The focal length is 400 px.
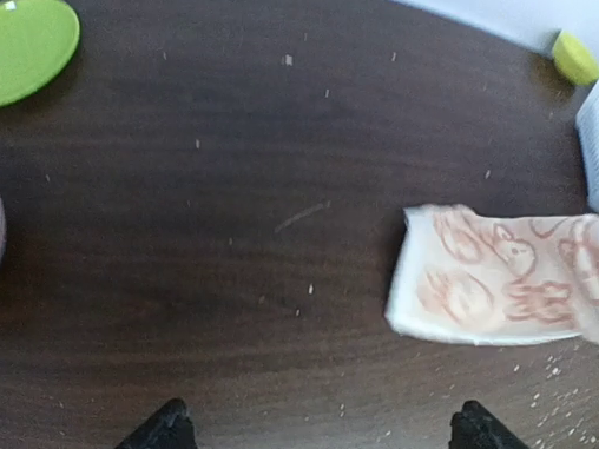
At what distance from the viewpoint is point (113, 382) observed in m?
0.239

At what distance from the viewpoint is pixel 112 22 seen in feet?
1.149

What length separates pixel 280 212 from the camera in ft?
1.055

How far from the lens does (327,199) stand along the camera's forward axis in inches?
13.33

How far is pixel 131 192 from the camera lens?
0.962ft

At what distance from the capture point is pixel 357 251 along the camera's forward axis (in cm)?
32.8

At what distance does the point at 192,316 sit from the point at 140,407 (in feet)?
0.248

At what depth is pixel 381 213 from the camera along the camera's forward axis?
0.349 m

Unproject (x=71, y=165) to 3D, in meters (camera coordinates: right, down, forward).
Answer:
(-0.187, -0.047, 0.286)

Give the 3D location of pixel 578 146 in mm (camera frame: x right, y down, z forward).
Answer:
(432, -120, 502)

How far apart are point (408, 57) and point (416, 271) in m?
0.281

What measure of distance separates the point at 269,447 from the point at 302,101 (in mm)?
303

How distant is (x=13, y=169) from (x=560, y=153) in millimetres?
647

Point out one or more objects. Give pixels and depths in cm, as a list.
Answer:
- green plate (10, 48): 29.5 cm

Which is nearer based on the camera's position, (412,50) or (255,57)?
(255,57)

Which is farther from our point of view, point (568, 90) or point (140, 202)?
point (568, 90)

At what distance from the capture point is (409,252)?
12.92 inches

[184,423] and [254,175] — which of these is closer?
[184,423]
